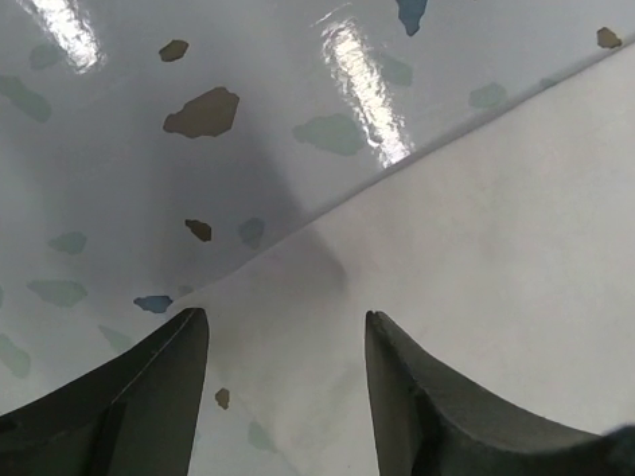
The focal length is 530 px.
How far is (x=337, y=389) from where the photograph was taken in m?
0.183

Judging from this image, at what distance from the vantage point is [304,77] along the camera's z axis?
5.52 inches

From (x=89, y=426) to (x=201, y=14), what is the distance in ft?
0.330

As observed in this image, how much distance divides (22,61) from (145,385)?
0.089 meters

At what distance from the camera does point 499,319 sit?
0.182 metres

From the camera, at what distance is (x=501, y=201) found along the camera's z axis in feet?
0.540

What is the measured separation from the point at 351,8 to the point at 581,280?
121 millimetres

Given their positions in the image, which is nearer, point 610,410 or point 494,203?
point 494,203

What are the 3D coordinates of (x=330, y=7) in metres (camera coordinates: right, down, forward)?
(0.003, -0.059, 0.134)

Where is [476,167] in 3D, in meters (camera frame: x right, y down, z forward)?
(0.048, -0.021, 0.159)

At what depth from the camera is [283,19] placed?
0.134 meters

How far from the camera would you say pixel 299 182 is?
0.496 ft

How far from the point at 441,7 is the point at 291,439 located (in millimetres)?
149

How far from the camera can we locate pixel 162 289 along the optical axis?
15.7cm

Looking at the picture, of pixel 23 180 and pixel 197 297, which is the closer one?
pixel 23 180

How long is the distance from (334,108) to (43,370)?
119 mm

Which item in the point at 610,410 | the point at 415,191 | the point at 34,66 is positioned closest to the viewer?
the point at 34,66

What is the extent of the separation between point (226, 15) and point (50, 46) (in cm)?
4.4

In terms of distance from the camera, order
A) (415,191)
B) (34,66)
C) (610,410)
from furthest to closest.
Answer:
(610,410), (415,191), (34,66)

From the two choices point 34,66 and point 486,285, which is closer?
point 34,66

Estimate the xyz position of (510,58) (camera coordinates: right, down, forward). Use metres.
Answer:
(0.055, -0.051, 0.148)

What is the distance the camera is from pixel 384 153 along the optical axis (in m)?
0.152

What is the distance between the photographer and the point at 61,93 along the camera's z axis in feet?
0.432
